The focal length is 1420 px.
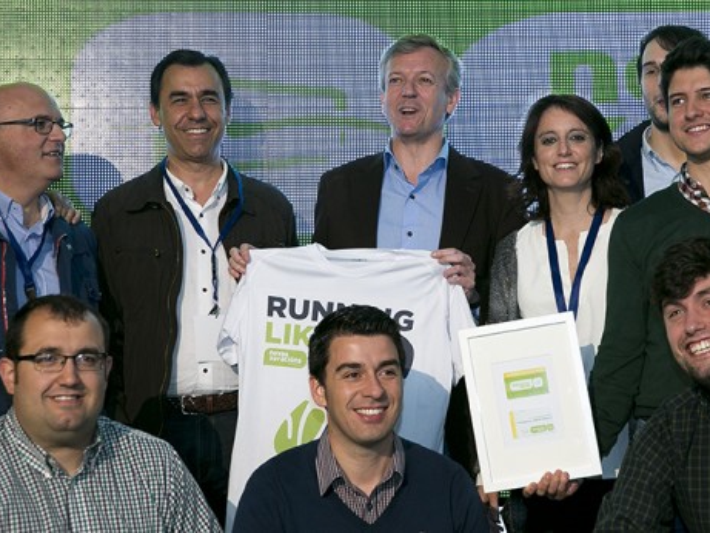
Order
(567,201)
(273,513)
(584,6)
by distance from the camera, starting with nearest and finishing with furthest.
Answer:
(273,513), (567,201), (584,6)

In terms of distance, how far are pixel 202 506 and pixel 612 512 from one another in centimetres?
131

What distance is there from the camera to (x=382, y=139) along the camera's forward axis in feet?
23.2

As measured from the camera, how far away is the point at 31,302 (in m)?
4.55

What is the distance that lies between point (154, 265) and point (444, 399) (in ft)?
4.05

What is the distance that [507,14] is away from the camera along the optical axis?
7029mm

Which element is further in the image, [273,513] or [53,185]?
[53,185]

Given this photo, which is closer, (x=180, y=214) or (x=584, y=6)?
(x=180, y=214)

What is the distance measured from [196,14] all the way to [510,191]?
7.70 ft

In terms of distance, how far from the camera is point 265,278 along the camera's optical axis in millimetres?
5390

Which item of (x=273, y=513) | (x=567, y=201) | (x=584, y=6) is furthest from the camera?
(x=584, y=6)

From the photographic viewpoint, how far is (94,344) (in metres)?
4.48

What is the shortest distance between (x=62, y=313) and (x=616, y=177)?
2.10 m

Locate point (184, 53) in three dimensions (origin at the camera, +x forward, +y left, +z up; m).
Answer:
(5.80, 0.69, 0.87)

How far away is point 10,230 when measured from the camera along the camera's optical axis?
5286 mm

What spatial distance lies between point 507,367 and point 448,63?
1585 mm

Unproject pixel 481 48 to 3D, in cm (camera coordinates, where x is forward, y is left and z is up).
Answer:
(703, -63, 108)

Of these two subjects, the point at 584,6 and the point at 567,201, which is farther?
the point at 584,6

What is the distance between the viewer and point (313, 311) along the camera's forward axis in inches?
212

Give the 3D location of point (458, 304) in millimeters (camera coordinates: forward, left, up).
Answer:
(5306, -386, -141)

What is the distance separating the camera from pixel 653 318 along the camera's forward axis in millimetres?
4621

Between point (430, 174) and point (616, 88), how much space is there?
1.66 meters

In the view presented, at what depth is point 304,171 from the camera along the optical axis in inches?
277
